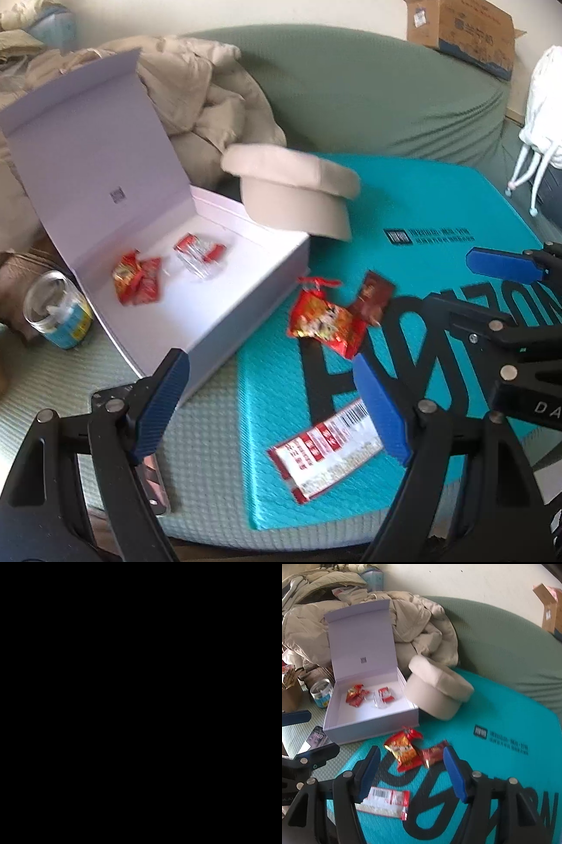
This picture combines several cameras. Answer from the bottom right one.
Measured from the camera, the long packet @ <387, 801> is 18 cm away.
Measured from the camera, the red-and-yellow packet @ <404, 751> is 25 cm away.
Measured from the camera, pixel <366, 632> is 37 cm away.
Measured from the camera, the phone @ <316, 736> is 26 cm away.
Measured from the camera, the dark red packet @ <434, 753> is 26 cm away.
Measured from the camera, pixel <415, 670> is 32 cm away.
